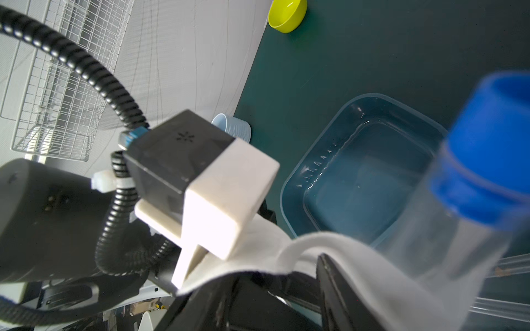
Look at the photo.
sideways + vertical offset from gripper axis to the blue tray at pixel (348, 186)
right 13.8cm; down 9.8cm
